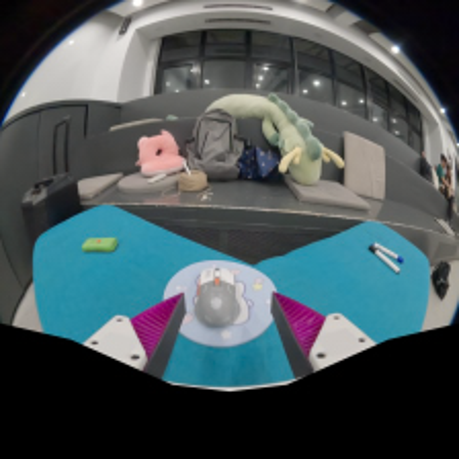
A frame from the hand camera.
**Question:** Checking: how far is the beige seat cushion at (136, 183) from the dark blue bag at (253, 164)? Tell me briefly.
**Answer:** 671 millimeters

